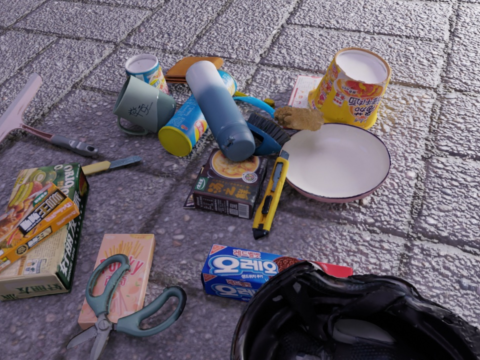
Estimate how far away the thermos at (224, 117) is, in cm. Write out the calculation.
Edges: (196, 62), (245, 159)
Actual size across the line of sight ≈ 19.9 cm
Size in pixels = √((245 − 196)² + (159 − 62)²) = 109 px
Focal length ≈ 460 px
Distance from the camera = focal length × actual size / size in pixels = 460 × 19.9 / 109 = 84.0 cm
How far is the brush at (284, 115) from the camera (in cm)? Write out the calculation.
Edges: (233, 98), (323, 116)
Actual size across the line of sight ≈ 17.8 cm
Size in pixels = √((323 − 233)² + (116 − 98)²) = 92 px
Distance from the camera = focal length × actual size / size in pixels = 460 × 17.8 / 92 = 89.0 cm
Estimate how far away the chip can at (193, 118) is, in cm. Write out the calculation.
Edges: (232, 76), (166, 150)
Actual size across the line of sight ≈ 20.1 cm
Size in pixels = √((232 − 166)² + (150 − 76)²) = 99 px
Distance from the camera = focal length × actual size / size in pixels = 460 × 20.1 / 99 = 93.4 cm
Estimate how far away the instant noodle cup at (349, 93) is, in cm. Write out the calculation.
Edges: (361, 48), (335, 122)
Actual size across the line of sight ≈ 15.0 cm
Size in pixels = √((361 − 335)² + (122 − 48)²) = 78 px
Distance from the camera = focal length × actual size / size in pixels = 460 × 15.0 / 78 = 88.5 cm
